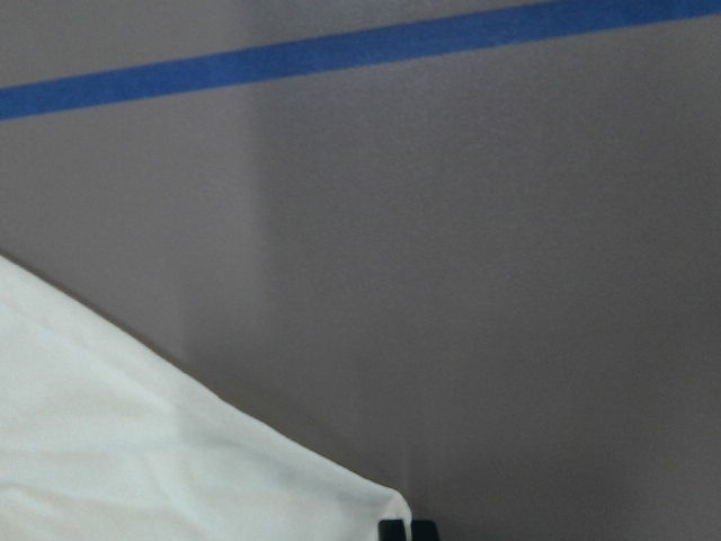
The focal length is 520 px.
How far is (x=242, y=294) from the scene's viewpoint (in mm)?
161

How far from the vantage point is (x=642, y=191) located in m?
0.145

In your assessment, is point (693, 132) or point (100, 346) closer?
point (693, 132)

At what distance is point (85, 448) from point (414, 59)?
0.158m

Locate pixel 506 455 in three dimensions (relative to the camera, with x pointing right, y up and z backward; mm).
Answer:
(43, -55, -154)

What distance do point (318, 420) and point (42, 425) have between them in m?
0.091

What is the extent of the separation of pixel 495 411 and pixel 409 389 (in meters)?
0.026

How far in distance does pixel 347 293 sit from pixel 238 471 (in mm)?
65

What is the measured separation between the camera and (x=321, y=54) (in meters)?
0.153

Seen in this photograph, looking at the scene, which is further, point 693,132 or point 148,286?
point 148,286

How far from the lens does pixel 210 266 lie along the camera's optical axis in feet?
0.529

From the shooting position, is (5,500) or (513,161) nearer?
(513,161)

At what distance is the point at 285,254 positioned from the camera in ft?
0.519

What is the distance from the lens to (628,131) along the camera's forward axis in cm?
14.5

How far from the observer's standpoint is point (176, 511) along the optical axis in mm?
164

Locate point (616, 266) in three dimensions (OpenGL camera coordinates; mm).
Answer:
(72, 1, -147)

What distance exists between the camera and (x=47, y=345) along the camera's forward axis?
0.167m

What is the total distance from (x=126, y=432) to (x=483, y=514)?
0.114 m

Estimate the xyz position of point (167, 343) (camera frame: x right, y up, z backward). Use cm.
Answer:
(-6.2, -2.4, -16.5)

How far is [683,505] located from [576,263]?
0.251ft

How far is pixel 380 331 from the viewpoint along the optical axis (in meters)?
0.156
